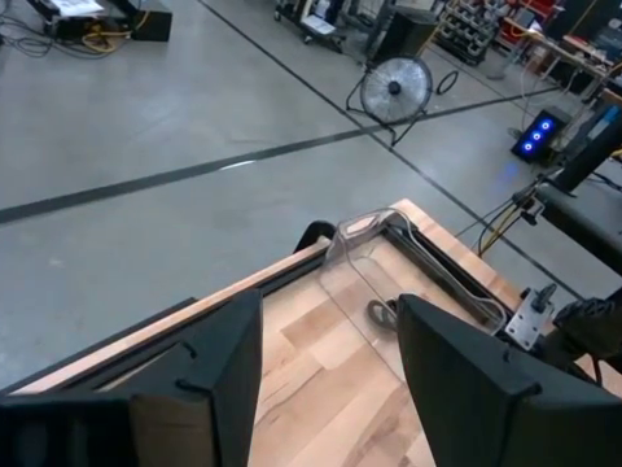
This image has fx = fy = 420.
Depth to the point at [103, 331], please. 54 inches
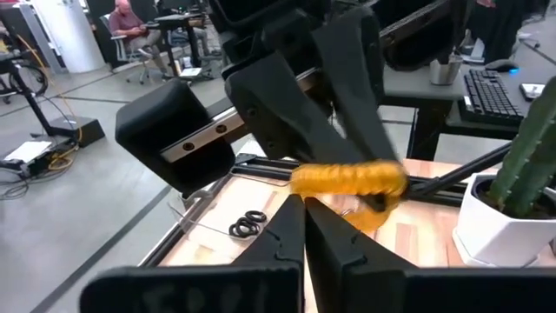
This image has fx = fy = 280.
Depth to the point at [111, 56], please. 196 inches
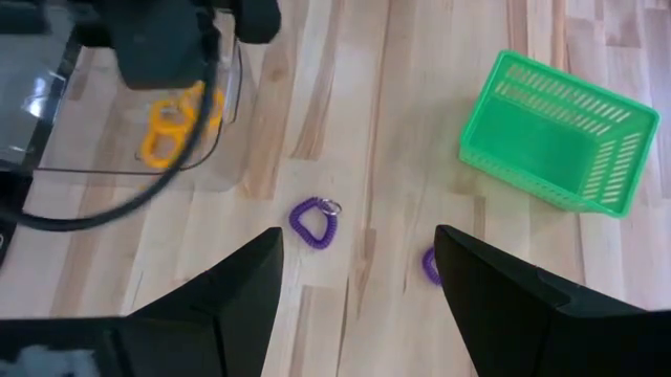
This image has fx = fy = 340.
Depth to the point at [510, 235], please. 13 inches
